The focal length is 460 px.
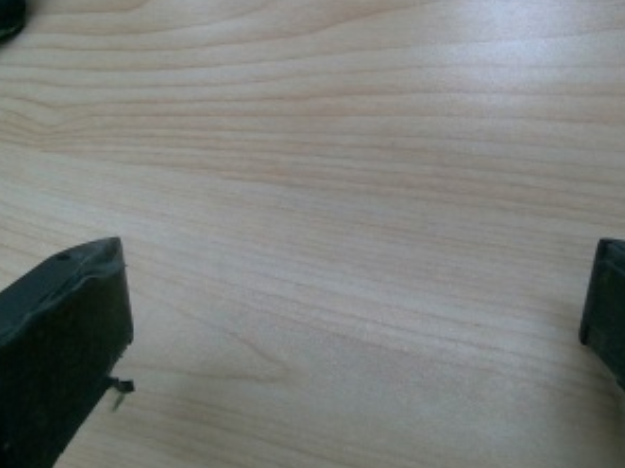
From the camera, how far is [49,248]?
13.1 centimetres

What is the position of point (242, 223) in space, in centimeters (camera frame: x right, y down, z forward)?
(-1.9, -0.3, 12.6)

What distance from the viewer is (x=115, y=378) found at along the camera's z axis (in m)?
0.109

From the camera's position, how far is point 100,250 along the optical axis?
0.080 metres

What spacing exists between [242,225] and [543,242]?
76 mm

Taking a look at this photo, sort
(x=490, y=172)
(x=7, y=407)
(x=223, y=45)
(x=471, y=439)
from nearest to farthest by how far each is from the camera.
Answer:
(x=7, y=407)
(x=471, y=439)
(x=490, y=172)
(x=223, y=45)

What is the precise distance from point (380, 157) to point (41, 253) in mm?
100

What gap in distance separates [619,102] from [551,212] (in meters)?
0.043

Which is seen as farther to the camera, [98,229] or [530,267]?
[98,229]

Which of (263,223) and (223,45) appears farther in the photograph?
(223,45)

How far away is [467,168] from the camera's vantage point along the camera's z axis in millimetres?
124

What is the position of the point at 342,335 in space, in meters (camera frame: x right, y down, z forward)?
(0.007, 0.023, 0.106)

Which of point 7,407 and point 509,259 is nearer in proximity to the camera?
point 7,407

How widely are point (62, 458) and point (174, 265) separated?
49mm

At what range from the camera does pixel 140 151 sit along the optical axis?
0.145 meters

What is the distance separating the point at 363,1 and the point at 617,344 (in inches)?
5.54

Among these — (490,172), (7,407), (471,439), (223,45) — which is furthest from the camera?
(223,45)

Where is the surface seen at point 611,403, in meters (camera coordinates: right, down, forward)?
(0.060, 0.034, 0.091)

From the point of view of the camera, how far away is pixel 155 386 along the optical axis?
4.21 inches

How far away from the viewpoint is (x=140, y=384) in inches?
4.24

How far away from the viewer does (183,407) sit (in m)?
0.103

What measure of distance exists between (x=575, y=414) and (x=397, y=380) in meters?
0.035

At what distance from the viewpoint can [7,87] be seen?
172 millimetres
